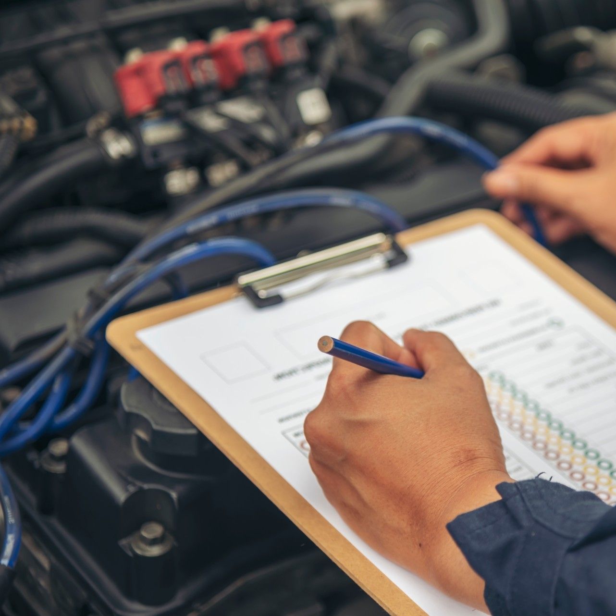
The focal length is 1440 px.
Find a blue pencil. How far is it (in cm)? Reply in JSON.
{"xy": [366, 359], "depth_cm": 74.4}
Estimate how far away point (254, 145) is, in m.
1.001
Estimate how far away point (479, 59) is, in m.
1.137
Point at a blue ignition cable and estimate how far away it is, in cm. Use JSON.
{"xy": [266, 207], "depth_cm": 89.1}
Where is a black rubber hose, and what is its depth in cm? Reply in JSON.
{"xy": [498, 101], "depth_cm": 107.1}
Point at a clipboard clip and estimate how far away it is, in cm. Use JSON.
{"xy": [322, 270], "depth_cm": 88.4}
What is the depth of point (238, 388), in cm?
80.3
